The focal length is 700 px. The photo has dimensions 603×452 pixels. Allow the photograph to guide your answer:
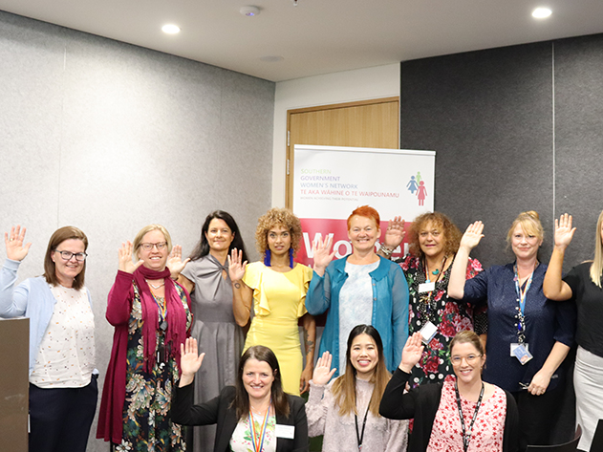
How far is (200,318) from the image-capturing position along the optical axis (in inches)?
181

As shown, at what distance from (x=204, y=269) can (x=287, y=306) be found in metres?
0.62

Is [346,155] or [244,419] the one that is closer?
[244,419]

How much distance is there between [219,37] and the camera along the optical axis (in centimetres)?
484

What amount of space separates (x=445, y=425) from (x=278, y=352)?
1434 millimetres

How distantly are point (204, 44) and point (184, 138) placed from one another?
77cm

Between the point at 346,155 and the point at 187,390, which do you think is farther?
the point at 346,155

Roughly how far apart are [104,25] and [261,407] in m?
2.70

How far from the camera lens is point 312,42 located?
4.90m

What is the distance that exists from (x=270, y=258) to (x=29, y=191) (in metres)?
1.55

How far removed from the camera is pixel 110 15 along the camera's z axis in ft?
14.6

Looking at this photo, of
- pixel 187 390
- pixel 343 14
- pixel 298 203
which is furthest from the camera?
pixel 298 203

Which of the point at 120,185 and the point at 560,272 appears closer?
the point at 560,272

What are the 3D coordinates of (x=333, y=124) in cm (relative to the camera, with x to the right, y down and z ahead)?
(27, -84, 579)

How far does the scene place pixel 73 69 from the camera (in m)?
4.75

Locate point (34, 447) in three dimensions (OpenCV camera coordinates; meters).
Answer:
(-1.36, 1.14, 3.74)

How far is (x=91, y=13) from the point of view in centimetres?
443

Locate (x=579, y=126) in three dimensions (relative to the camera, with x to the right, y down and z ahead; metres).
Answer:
(1.82, -0.65, 4.49)

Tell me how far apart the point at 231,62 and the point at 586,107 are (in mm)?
2662

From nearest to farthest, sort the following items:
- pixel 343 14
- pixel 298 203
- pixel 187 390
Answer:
pixel 187 390
pixel 343 14
pixel 298 203

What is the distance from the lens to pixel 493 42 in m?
4.74

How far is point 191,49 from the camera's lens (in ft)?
17.0

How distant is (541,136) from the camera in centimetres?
464
